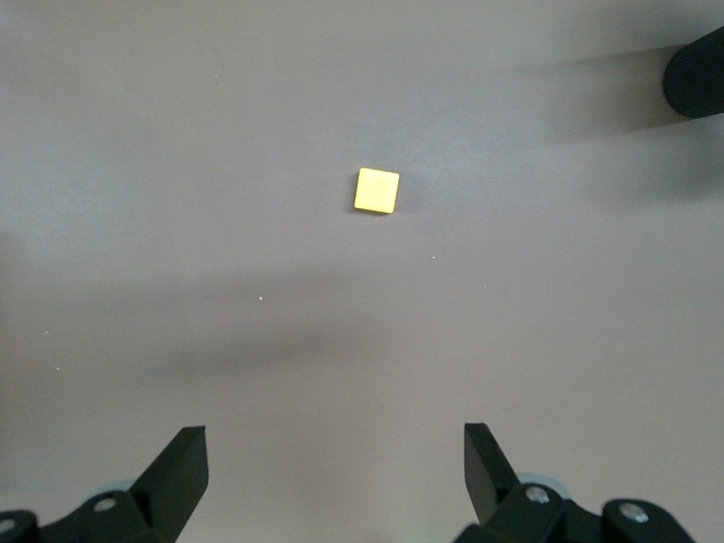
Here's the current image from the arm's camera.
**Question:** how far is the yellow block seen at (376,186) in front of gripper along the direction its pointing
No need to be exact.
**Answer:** 40 centimetres

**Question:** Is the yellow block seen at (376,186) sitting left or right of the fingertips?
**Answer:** Right

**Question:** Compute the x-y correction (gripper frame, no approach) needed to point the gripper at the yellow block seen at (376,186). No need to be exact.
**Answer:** Right by 3 centimetres and up by 12 centimetres

